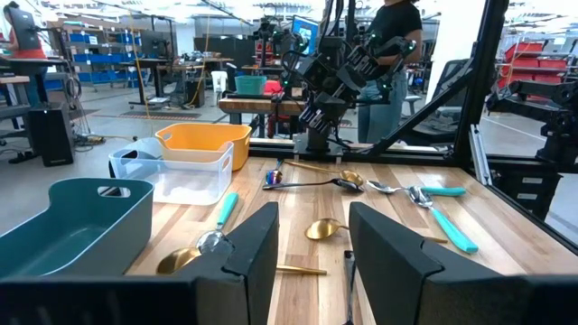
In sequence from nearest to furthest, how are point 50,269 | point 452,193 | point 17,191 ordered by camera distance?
point 50,269 → point 452,193 → point 17,191

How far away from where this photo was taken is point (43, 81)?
11.477ft

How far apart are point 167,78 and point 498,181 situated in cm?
602.6

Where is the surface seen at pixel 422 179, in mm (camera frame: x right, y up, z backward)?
(296, -32, -657)

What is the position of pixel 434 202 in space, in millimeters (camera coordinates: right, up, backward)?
(270, -71, -546)

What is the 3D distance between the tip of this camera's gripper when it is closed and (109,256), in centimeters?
29.1

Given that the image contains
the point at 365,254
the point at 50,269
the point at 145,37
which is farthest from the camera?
the point at 145,37

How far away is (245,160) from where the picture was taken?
26.92 inches

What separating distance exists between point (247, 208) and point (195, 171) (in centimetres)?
11.1

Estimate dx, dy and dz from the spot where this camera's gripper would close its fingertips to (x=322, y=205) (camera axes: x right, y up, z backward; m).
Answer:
(0.048, -0.054, -0.420)

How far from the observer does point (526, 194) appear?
72.9cm

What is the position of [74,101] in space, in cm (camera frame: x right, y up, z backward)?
(-341.0, 99.8, -455.9)

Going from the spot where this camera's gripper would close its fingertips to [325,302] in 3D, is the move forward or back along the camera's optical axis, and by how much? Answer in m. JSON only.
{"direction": "forward", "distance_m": 0.207}

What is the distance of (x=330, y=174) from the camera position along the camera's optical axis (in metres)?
0.668

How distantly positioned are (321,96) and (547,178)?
61.7 centimetres

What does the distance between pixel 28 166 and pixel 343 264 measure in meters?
3.769

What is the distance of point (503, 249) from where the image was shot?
413 millimetres

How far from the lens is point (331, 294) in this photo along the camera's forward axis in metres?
0.328

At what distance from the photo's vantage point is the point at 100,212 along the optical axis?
423 millimetres

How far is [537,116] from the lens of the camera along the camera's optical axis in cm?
72.1

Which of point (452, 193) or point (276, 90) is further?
point (276, 90)

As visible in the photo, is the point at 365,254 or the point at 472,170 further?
the point at 472,170

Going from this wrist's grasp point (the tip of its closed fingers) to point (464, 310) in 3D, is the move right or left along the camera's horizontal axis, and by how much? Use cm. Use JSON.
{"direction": "right", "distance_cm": 1.9}

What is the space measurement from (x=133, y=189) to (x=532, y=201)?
89.9 cm

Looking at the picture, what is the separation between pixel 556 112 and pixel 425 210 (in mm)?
480

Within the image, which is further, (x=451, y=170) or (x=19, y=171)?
(x=19, y=171)

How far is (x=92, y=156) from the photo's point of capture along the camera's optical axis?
3.252 meters
